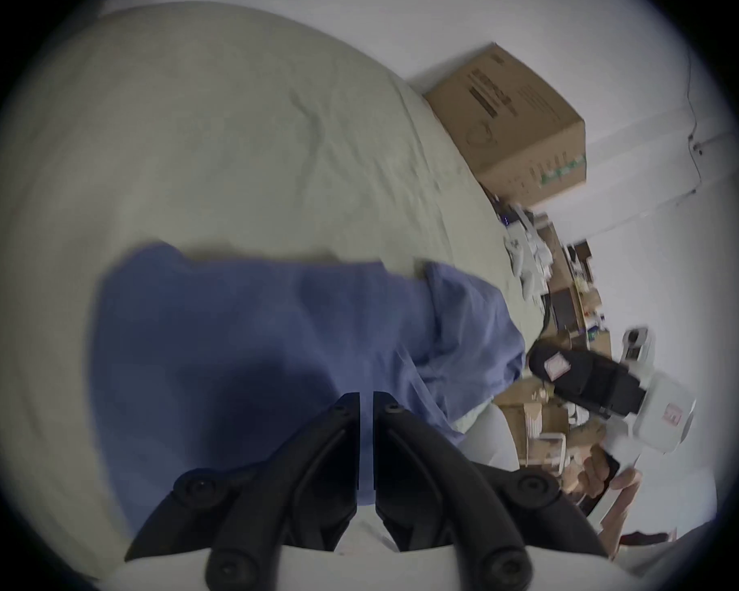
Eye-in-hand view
depth of point [480, 383]
Measure in centimeters.
approx. 21.9 cm
From this vantage point, how far off is point [205, 319] (centimeters)?
approx. 9.8 cm
Tell me how far into the scene point [226, 133] sits, measured from the camera. Measure in centimeters.
approx. 13.7 cm
